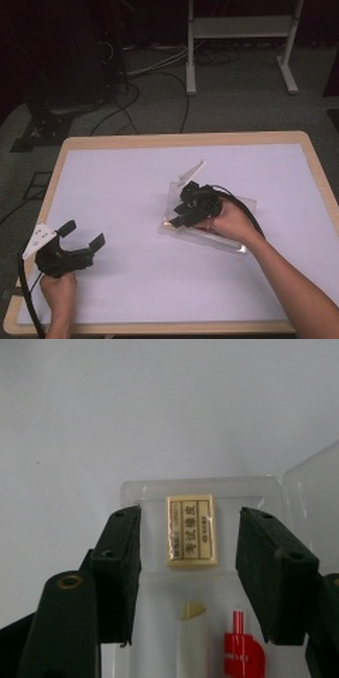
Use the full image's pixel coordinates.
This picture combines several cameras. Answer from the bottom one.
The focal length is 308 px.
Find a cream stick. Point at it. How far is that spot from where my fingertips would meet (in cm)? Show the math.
Where the fingertips would meet: pixel (183, 526), depth ≈ 11.2 cm
Cream stick: pixel (192, 636), depth ≈ 12.4 cm
Forward = object depth − fingertip depth = 12.4 − 11.2 = 1.2 cm
Right of the fingertips ≈ 0.5 cm
Down from the fingertips ≈ 4.5 cm
Total distance = √(forward² + right² + down²) = √(1.2² + 0.5² + 4.5²) = 4.7 cm
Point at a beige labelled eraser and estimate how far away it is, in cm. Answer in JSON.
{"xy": [192, 531], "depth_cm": 13.7}
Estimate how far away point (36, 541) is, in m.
0.158
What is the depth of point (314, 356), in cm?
18.1
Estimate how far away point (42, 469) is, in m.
0.172
